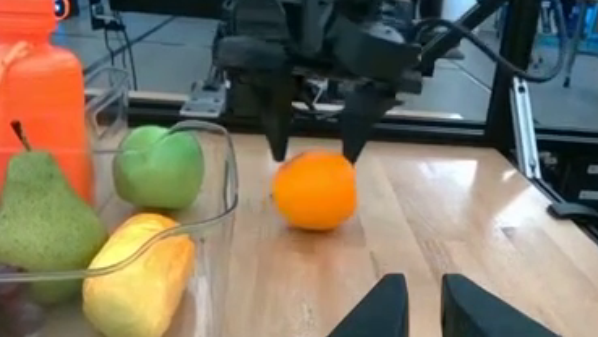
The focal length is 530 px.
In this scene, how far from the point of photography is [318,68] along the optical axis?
442 millimetres

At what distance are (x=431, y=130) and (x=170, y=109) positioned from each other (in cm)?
36.7

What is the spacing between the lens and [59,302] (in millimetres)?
298

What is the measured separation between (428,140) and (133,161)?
43.3cm

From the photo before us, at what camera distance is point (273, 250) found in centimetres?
44.7

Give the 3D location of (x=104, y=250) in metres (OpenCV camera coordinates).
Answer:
(-0.117, 0.051, 0.338)

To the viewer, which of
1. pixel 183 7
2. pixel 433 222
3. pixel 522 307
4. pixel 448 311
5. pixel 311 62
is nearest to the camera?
pixel 448 311

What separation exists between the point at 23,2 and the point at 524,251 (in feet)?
1.468

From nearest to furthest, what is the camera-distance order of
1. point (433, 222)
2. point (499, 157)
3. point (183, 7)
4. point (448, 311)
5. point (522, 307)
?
point (448, 311) < point (522, 307) < point (433, 222) < point (499, 157) < point (183, 7)

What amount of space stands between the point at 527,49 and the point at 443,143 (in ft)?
0.569

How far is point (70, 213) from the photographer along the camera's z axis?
14.12 inches

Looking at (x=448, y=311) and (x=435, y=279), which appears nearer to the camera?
(x=448, y=311)

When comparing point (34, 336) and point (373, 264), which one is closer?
point (34, 336)

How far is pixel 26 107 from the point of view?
0.410 m

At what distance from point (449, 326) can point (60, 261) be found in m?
0.304

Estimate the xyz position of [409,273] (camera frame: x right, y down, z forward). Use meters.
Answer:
(0.092, 0.087, 0.423)

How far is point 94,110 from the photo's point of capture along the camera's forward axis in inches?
18.27

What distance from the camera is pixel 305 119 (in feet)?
2.423

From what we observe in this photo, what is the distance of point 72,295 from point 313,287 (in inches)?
6.54

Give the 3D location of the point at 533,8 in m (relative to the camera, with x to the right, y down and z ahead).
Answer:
(0.316, -0.216, 0.681)

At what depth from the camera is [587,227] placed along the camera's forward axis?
519mm

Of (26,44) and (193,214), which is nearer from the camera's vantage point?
(26,44)

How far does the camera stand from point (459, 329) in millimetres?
85
